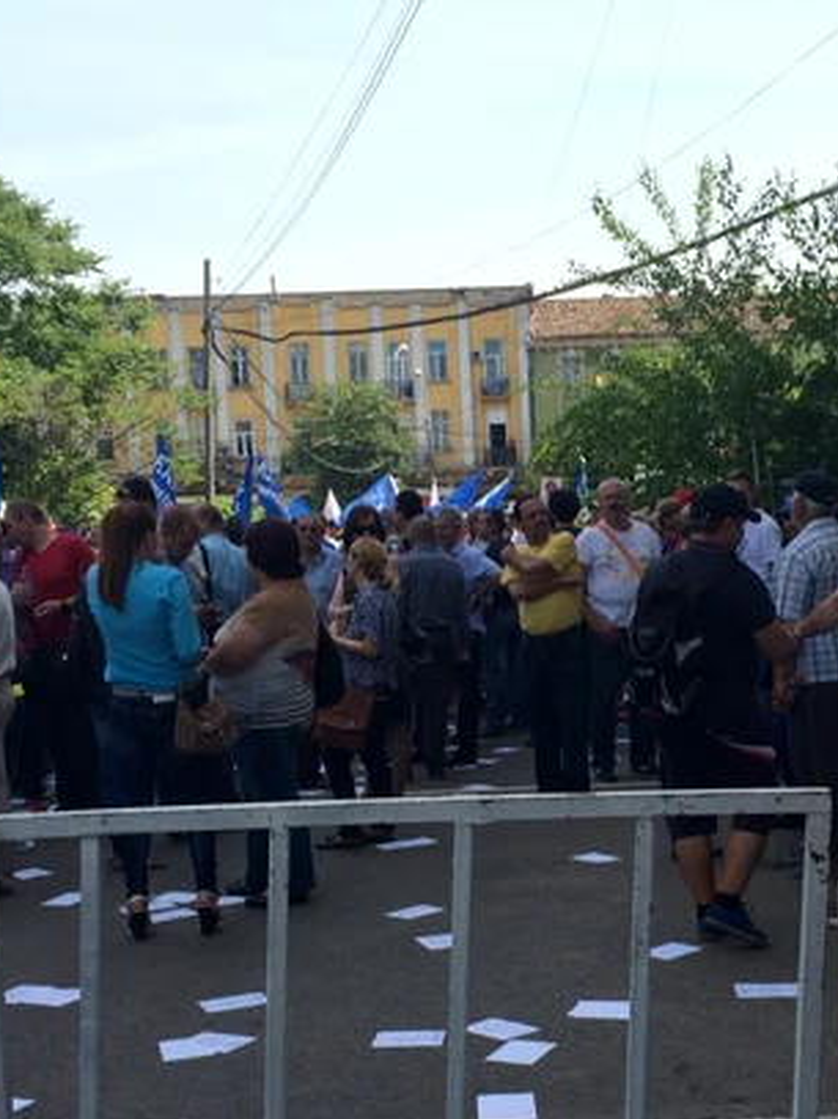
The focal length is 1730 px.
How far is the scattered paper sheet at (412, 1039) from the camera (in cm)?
611.3
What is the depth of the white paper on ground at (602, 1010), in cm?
639.8
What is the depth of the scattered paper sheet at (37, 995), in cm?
693.0
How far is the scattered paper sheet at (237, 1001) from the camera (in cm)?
671.1
